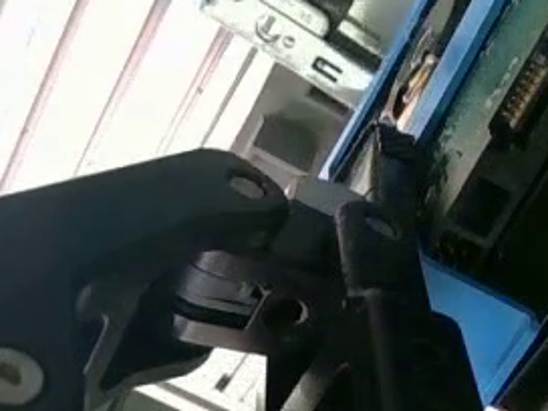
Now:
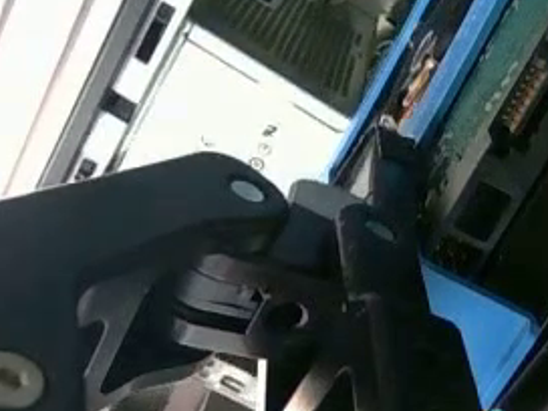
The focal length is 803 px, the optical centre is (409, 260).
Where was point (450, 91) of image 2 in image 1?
moved
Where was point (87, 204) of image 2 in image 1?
on the gripper
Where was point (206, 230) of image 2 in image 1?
on the gripper
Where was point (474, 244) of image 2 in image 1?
moved
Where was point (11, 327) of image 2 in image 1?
on the gripper
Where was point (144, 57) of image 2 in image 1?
out of view
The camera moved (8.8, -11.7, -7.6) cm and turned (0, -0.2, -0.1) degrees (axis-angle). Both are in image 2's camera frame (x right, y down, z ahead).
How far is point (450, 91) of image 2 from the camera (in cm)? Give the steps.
Same point in image 1: it moved, so can't triangulate
Depth ≈ 15.7 cm
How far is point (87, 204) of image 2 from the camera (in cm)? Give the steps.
Same point in image 1: it moves with the camera, so can't triangulate
Depth ≈ 9.2 cm
